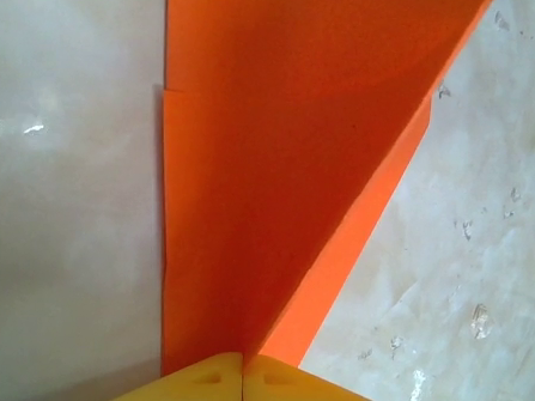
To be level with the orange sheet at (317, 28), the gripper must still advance 1.8 cm.
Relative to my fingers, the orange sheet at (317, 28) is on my right.
